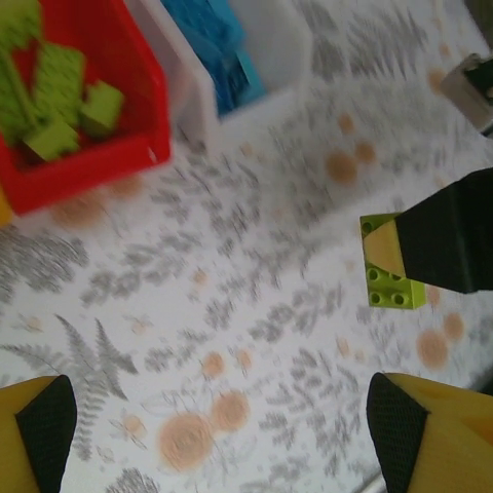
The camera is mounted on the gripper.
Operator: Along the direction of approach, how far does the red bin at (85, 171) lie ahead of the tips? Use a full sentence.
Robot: Along where the gripper points, the separation between its tips and the red bin at (85, 171) is 0.201 m.
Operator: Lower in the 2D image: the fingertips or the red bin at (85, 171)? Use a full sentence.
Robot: The fingertips are lower in the 2D image.
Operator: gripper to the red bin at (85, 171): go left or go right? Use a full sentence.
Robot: The red bin at (85, 171) is positioned to the gripper's left.
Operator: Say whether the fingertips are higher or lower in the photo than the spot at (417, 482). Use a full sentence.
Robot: The fingertips are higher in the photo.
